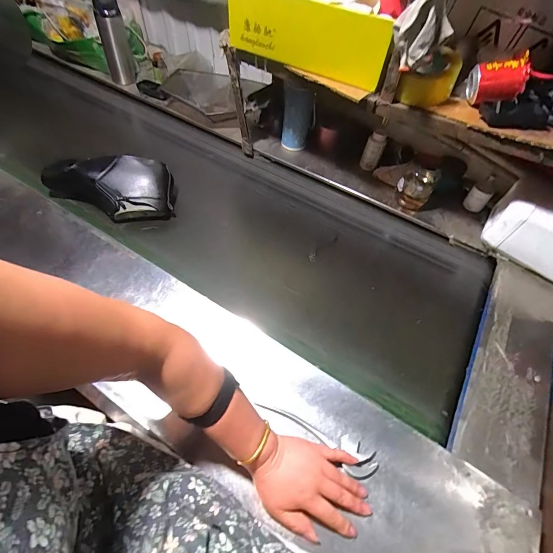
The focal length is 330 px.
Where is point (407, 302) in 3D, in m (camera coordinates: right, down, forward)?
(0.268, 0.052, 0.671)

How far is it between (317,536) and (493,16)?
0.97 meters

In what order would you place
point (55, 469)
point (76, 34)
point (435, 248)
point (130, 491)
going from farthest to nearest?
point (76, 34) → point (435, 248) → point (130, 491) → point (55, 469)

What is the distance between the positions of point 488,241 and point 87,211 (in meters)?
0.94

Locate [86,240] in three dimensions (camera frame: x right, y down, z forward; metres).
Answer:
(-0.388, -0.074, 0.674)

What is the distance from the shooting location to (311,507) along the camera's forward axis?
1.367 feet

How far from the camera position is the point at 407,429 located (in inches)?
19.79

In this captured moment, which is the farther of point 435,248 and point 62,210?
point 435,248

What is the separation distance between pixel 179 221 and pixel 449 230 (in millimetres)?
660

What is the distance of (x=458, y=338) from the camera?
2.071ft

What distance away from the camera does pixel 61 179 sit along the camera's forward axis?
748 millimetres

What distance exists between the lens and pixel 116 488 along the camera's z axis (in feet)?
1.21

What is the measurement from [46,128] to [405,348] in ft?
4.46

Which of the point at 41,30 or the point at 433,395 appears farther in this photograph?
the point at 41,30

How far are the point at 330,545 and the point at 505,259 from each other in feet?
2.24

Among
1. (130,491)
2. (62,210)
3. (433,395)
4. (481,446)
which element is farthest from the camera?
(62,210)

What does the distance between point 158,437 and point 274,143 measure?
0.82 m

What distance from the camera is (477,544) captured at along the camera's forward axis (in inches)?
17.05

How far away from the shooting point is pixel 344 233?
0.78 metres

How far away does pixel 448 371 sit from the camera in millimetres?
589

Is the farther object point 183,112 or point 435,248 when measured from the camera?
point 183,112

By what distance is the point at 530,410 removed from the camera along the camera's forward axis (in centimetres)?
55.0

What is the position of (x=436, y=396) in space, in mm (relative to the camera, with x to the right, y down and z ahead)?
(275, 205, 563)
